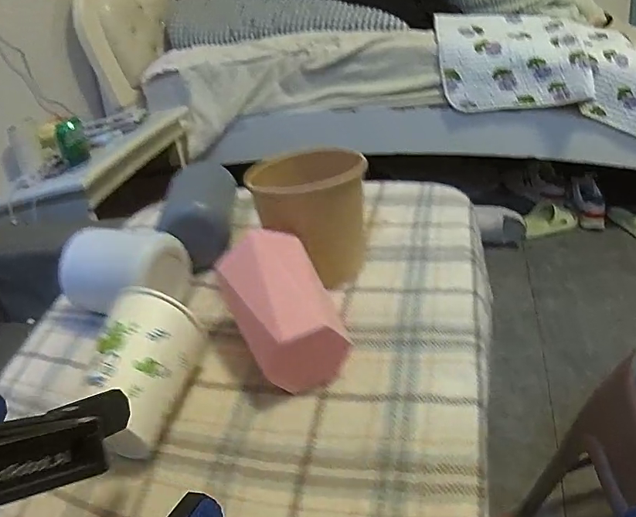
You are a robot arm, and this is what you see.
Of the two, the point at (224, 14) and the point at (386, 56), the one nearest the camera is the point at (386, 56).
Comparing the point at (423, 43) and the point at (266, 335), the smaller distance from the camera belongs to the point at (266, 335).
Given the point at (197, 49) and the point at (575, 360), the farther one from the lens is the point at (197, 49).
The depth of the point at (147, 301) is 0.271 m.
